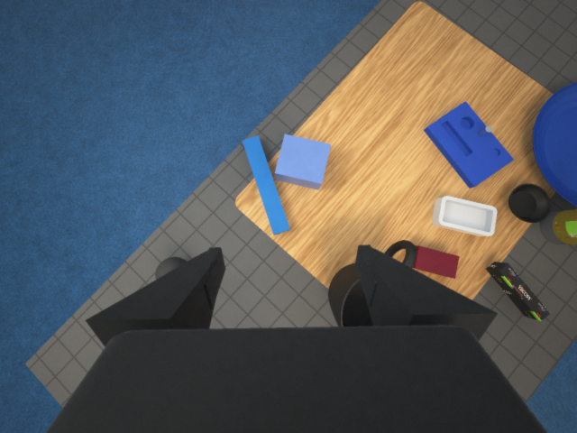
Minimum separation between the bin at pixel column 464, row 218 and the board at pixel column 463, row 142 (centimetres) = 2.2 cm
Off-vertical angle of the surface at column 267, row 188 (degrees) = 90 deg
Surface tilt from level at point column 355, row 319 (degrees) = 0 deg
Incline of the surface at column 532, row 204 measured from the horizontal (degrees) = 2 deg
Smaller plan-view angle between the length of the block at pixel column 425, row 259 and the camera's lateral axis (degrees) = 15 deg
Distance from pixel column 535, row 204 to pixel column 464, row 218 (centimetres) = 9.9 cm
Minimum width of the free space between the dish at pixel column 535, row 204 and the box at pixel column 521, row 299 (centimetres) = 6.2 cm
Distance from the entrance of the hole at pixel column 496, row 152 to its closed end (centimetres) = 0.3 cm
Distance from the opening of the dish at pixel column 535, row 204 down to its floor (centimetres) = 0.9 cm
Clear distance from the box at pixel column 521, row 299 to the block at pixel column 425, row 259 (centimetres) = 5.1 cm
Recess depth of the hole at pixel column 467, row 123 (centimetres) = 0.7 cm
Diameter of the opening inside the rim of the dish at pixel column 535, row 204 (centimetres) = 4.9 cm
